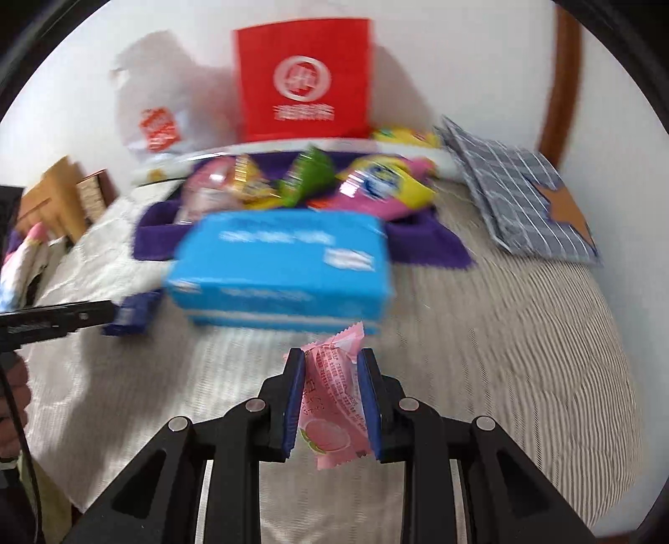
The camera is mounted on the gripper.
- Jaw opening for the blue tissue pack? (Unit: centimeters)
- around 9.4 cm
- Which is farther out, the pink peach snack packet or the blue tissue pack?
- the blue tissue pack
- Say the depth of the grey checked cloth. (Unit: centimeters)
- around 29.3 cm
